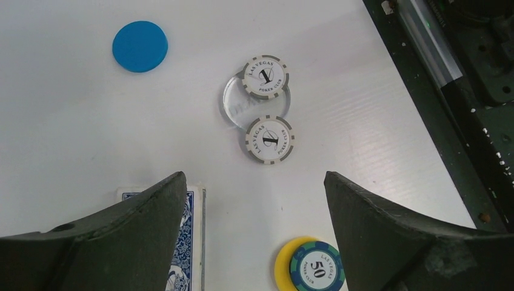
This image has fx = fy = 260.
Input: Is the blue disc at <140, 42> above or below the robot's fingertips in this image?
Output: above
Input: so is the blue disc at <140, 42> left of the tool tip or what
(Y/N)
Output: Y
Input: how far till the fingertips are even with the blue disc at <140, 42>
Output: approximately 14.6 cm
